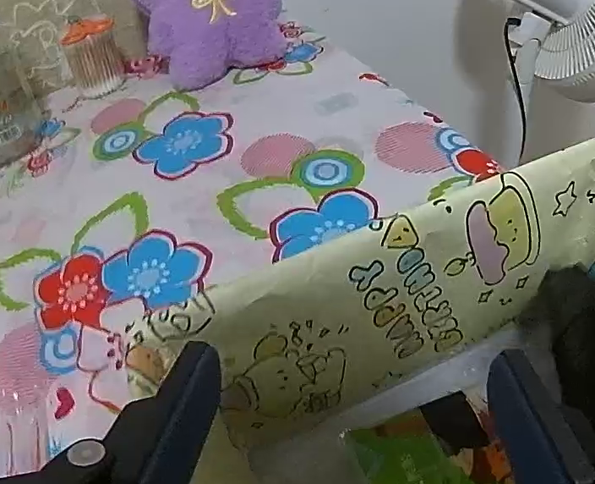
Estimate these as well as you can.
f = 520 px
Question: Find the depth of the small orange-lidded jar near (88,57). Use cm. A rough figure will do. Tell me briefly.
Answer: Looks like 47 centimeters.

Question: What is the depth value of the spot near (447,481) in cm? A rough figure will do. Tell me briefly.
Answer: 16 centimeters from the camera.

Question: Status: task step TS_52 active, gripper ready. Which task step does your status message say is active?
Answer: TS_52

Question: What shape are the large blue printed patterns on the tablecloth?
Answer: Flower-shaped

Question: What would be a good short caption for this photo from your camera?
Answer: Birthday-themed box beside a floral tablecloth

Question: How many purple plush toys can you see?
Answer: You can see one purple plush toy.

